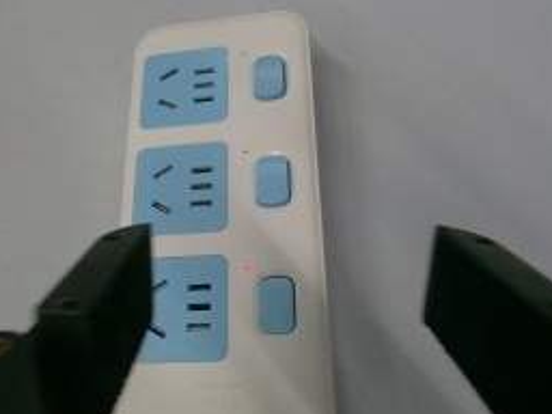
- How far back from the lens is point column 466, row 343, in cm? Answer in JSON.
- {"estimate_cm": 8.8}
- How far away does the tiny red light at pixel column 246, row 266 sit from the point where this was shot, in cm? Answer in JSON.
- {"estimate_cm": 15.1}
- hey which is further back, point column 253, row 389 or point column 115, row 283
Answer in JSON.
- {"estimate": "point column 253, row 389"}
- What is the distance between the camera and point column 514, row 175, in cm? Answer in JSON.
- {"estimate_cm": 18.2}
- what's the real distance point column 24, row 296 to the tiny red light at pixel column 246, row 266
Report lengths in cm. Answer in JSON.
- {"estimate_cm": 10.5}
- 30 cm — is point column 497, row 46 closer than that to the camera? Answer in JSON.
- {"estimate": true}
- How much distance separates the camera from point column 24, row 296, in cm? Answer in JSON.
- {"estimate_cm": 18.8}
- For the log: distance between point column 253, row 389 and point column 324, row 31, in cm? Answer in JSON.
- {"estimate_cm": 15.7}
